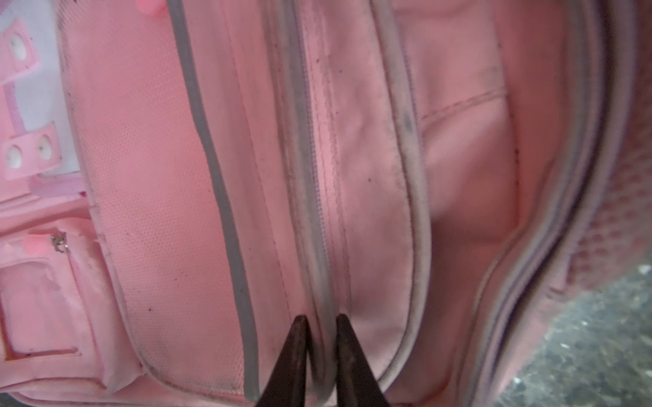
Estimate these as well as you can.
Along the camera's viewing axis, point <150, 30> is 0.11 meters out.
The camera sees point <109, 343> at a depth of 0.15 meters.
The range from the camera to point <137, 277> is 0.13 meters.
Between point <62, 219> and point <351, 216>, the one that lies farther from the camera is point <62, 219>.
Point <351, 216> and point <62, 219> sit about 0.19 meters from each other.
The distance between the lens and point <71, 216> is 0.16 meters.
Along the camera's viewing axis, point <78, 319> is 0.15 meters out.
